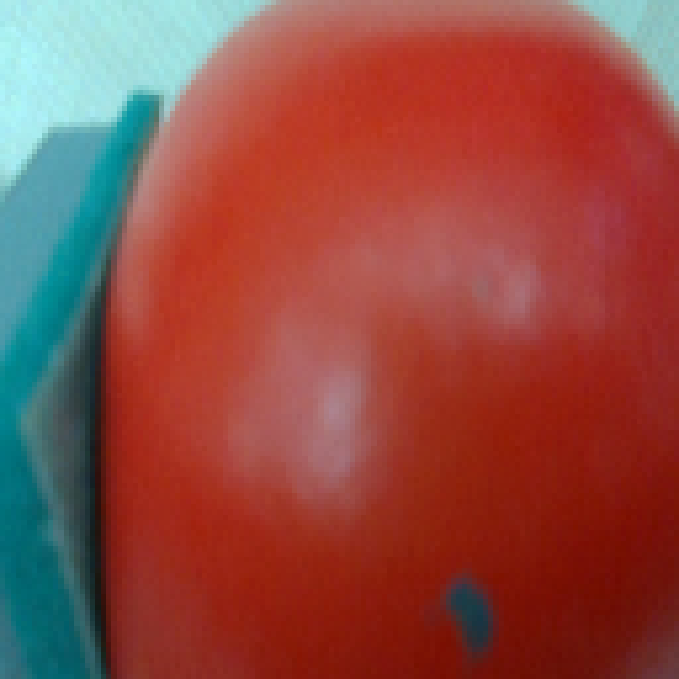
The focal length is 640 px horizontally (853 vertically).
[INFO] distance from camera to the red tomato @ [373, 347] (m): 0.05
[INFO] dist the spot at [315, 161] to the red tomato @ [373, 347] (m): 0.01
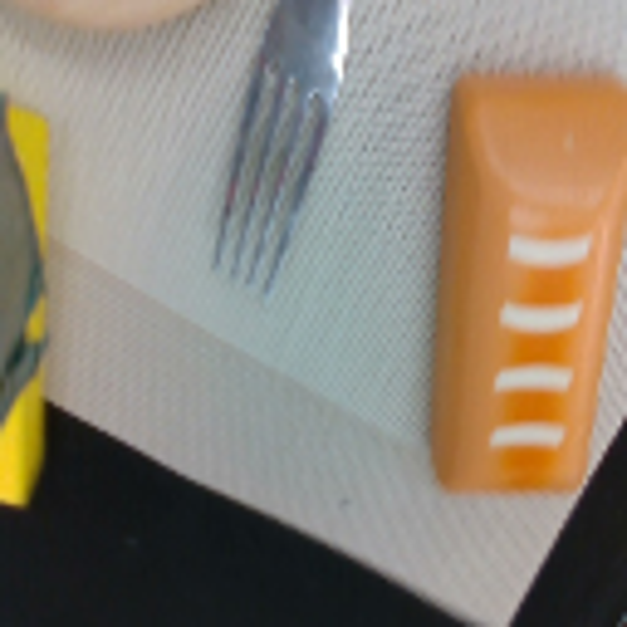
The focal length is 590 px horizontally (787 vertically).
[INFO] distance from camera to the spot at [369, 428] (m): 0.21
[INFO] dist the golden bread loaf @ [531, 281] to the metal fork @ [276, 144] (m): 0.08
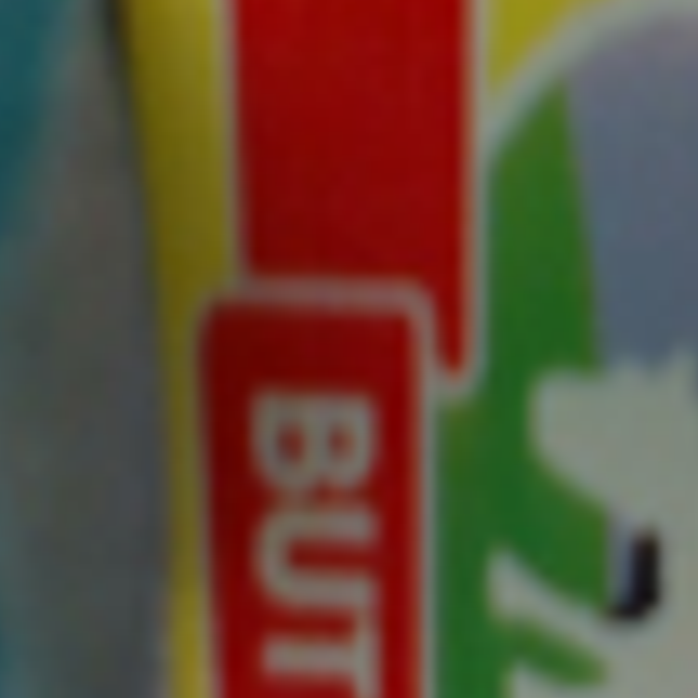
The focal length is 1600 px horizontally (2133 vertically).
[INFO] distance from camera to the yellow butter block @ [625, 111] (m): 0.06
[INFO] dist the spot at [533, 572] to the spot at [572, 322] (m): 0.01
